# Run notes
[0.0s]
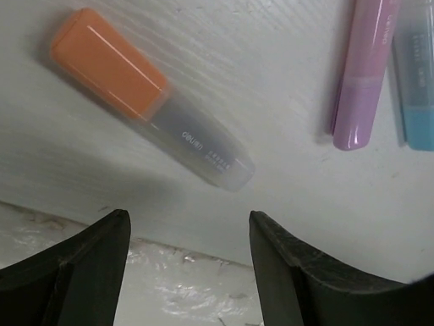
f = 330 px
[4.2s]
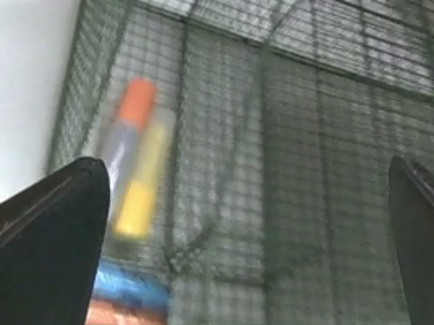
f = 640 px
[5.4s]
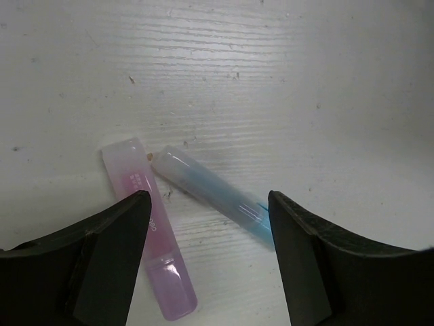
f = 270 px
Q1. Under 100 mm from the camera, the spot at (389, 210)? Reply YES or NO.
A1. NO

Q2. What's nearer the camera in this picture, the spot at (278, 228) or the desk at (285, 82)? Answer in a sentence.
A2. Between the desk at (285, 82) and the spot at (278, 228), the nearer to the camera turns out to be the spot at (278, 228).

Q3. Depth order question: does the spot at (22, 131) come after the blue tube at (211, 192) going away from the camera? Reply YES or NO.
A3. NO

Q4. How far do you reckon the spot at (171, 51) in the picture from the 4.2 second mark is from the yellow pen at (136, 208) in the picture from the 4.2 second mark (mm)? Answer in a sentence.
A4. The segment joining the spot at (171, 51) in the picture from the 4.2 second mark and the yellow pen at (136, 208) in the picture from the 4.2 second mark has a length of 159 mm.

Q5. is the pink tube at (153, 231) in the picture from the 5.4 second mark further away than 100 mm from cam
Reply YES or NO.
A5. YES

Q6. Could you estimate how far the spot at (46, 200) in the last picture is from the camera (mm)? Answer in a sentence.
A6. The estimated depth of the spot at (46, 200) in the last picture from the camera is 150 mm.

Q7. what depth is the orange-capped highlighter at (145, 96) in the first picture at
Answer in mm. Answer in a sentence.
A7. From the lens, the orange-capped highlighter at (145, 96) in the first picture is about 139 mm away.

